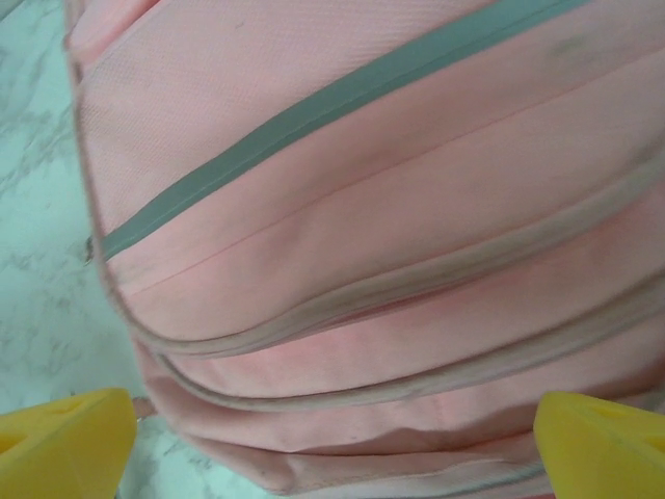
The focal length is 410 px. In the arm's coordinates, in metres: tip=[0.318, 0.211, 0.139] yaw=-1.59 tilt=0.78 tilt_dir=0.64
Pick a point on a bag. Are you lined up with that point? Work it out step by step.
Bag: pixel (379, 213)
Where the gripper would land if it went straight down: (413, 378)
Gap right in the image ≈ 0.003 m
Gap up in the image ≈ 0.050 m
Image right, in the arm's axes = (cos(yaw), sin(yaw)) = (cos(-1.59), sin(-1.59)) = (-0.019, -1.000)
Image up, in the arm's axes = (-sin(yaw), cos(yaw)) = (1.000, -0.019)
Move = gap right × image right + gap up × image up = 0.003 × (-0.019, -1.000) + 0.050 × (1.000, -0.019) = (0.050, -0.004) m
Goal = tip + move = (0.318, 0.211) + (0.050, -0.004) = (0.368, 0.207) m
Length of the move = √(0.050² + (-0.004)²) = 0.050 m
Lined up (within 0.02 m)? 0.050 ≥ 0.02, so no
